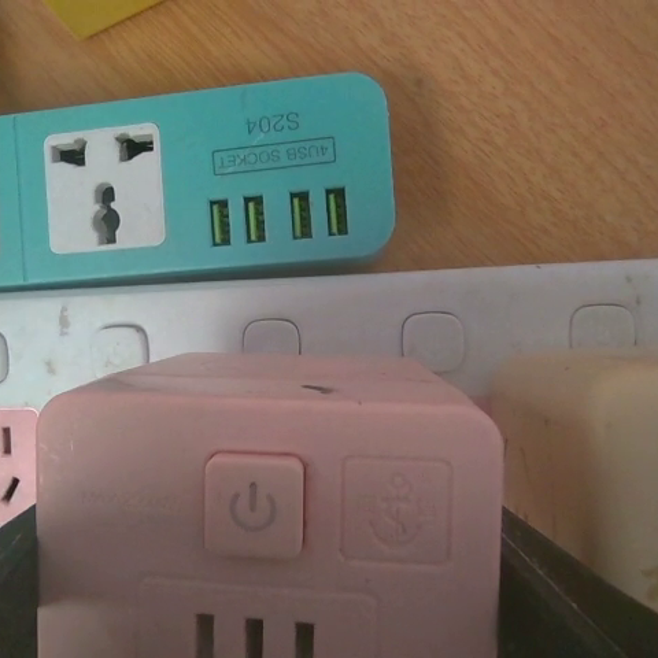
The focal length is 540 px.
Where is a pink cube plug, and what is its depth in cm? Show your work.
Position in the image: (270, 507)
Edges: (37, 505), (501, 505)
Apparent span = 501 − 37 = 464 px
Real span ≈ 5.8 cm
Distance from the camera = focal length × real span ÷ apparent span = 540 × 5.8 ÷ 464 = 6.8 cm
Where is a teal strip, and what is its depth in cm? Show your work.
Position in the image: (119, 178)
Edges: (111, 104), (129, 281)
Apparent span = √((129 − 111)² + (281 − 104)²) = 178 px
Real span ≈ 4.9 cm
Distance from the camera = focal length × real span ÷ apparent span = 540 × 4.9 ÷ 178 = 14.9 cm
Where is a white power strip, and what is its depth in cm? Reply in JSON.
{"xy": [352, 336], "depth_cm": 14.1}
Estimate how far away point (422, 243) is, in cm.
16.7
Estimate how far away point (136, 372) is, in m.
0.088
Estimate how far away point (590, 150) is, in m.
0.160
